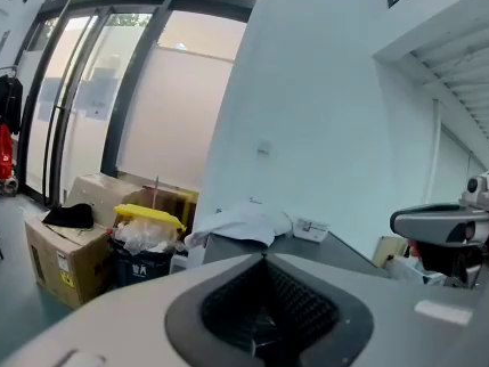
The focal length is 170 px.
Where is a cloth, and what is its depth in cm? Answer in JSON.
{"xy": [250, 220], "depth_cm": 55.0}
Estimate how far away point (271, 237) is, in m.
0.552
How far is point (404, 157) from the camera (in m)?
1.416
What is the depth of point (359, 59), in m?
1.244
